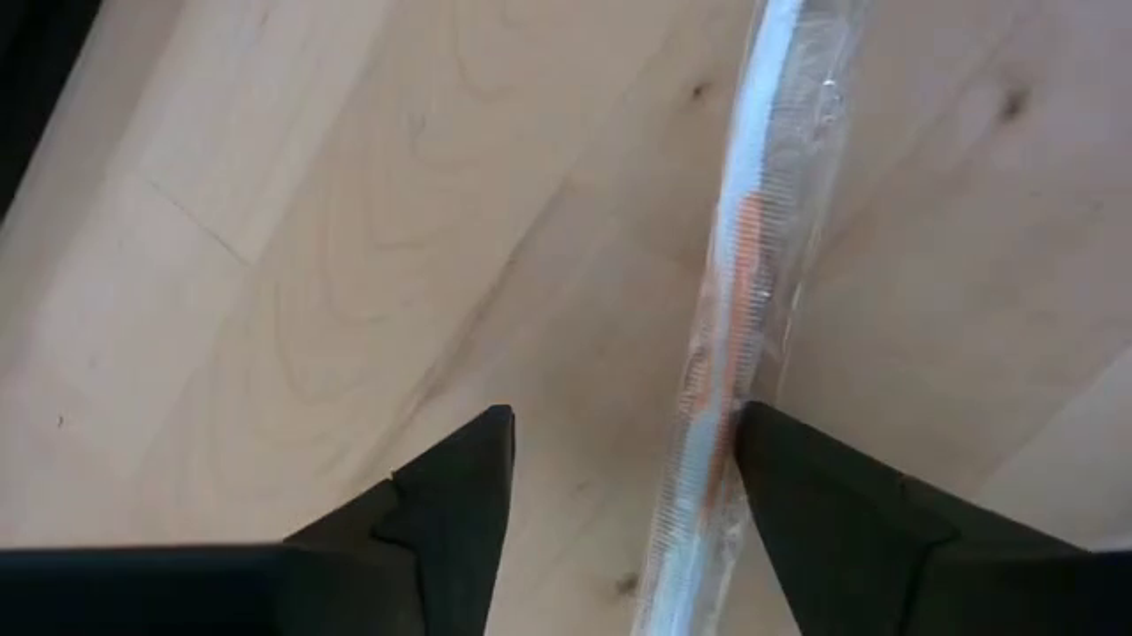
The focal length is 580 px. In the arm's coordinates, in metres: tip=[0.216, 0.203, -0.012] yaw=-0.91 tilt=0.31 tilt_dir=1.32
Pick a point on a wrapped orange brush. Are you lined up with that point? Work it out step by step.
Wrapped orange brush: at (734, 336)
Going straight down, the gripper lands at: (623, 423)
Error right in the picture ≈ 0.019 m
Error up in the picture ≈ 0.019 m
Picture right, in the arm's axes = (cos(yaw), sin(yaw)) = (cos(-0.91), sin(-0.91)) = (0.614, -0.790)
Picture up, in the arm's axes = (-sin(yaw), cos(yaw)) = (0.790, 0.614)
Move = error right · picture right + error up · picture up = 0.019 · (0.614, -0.790) + 0.019 · (0.790, 0.614) = (0.027, -0.003) m
New position = tip + move = (0.216, 0.203) + (0.027, -0.003) = (0.243, 0.200) m
Distance to move = √(0.027² + (-0.003)²) = 0.027 m
Lined up (within 0.02 m)? 0.027 ≥ 0.02, so no
